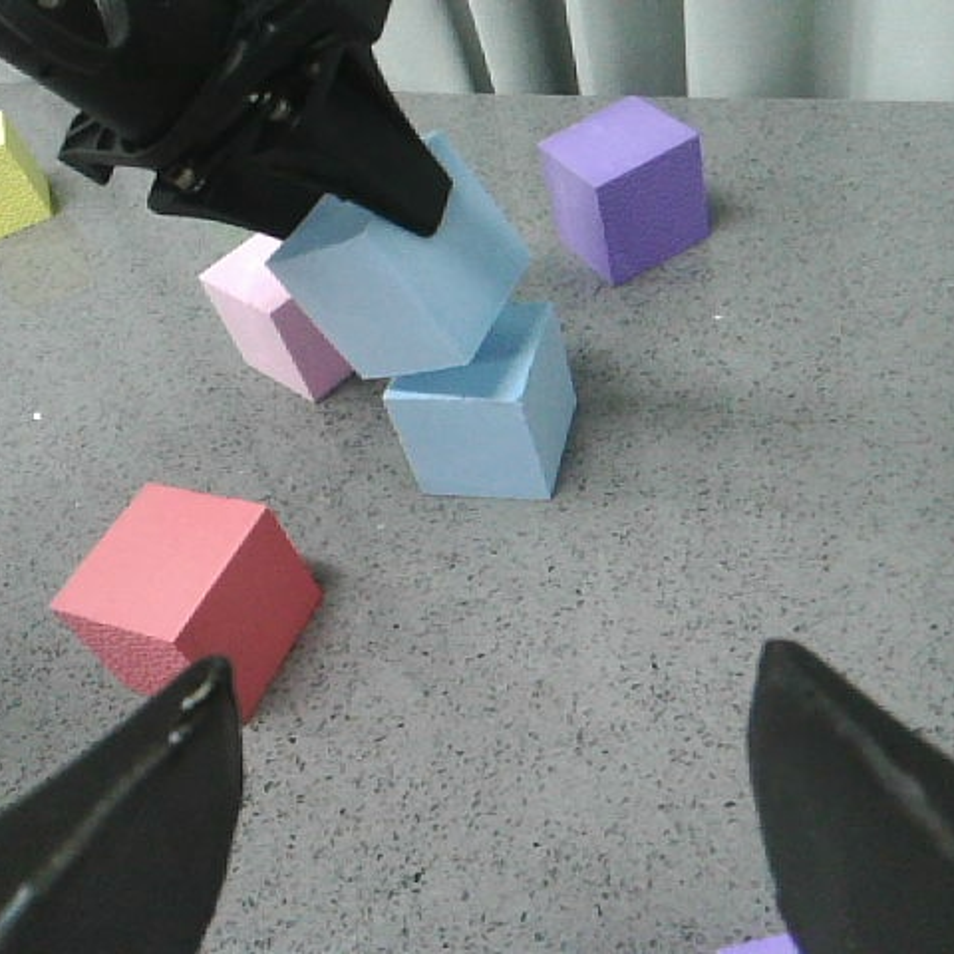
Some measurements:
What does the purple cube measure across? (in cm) I'd estimate 8.7 centimetres.
